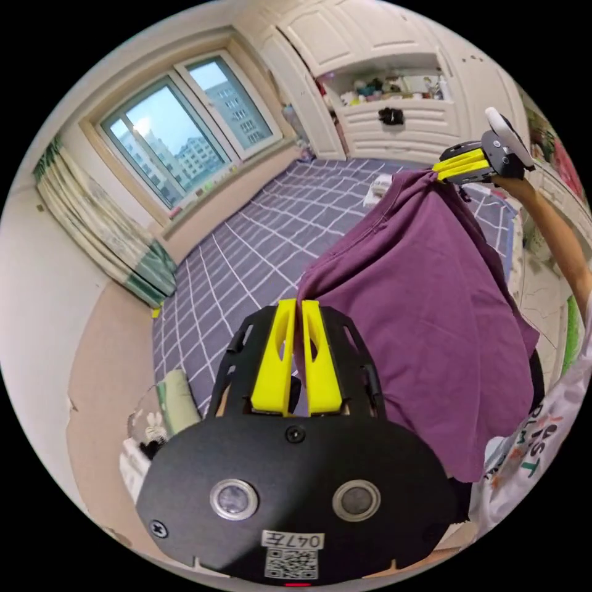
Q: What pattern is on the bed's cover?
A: The bed's cover has a grid of white lines on a grey-blue background.
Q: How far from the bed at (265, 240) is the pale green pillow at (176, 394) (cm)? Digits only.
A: 103
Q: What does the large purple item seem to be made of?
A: Soft fabric
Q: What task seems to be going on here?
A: Someone seems to be holding up a piece of clothing with two grippers, perhaps to fold it or lay it out.
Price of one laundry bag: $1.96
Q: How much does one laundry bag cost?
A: $1.96
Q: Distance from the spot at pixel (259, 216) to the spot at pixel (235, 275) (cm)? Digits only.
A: 67
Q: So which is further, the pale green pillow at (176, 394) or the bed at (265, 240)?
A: bed
